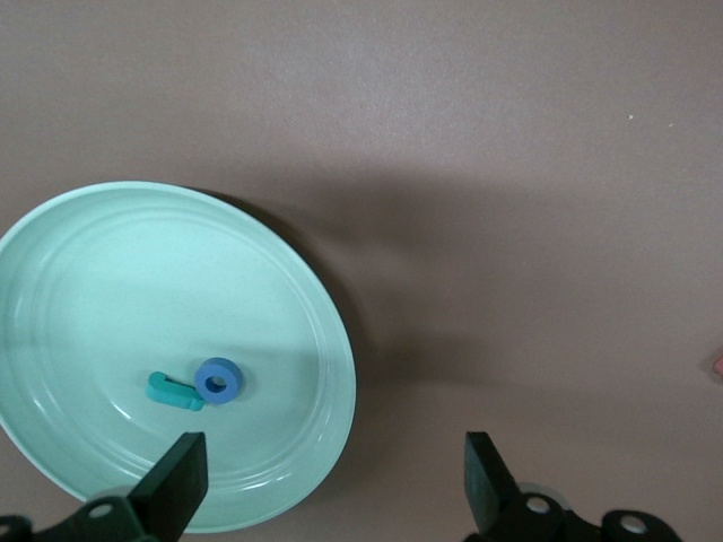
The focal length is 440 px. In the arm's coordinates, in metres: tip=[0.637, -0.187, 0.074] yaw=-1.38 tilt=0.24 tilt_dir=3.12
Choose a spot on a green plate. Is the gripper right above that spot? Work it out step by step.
Green plate: at (322, 339)
Where the gripper would land: (348, 371)
Offset right in the image ≈ -0.014 m
Offset up in the image ≈ 0.010 m
Image right, in the arm's axes = (cos(yaw), sin(yaw)) = (cos(-1.38), sin(-1.38)) = (0.190, -0.982)
Image up, in the arm's axes = (-sin(yaw), cos(yaw)) = (0.982, 0.190)
Move = offset right × image right + offset up × image up = -0.014 × (0.190, -0.982) + 0.010 × (0.982, 0.190) = (0.007, 0.016) m
Goal = tip + move = (0.637, -0.187) + (0.007, 0.016) = (0.644, -0.171) m
Length of the move = √(0.007² + 0.016²) = 0.017 m
Lined up (within 0.02 m)? 0.017 < 0.02, so yes
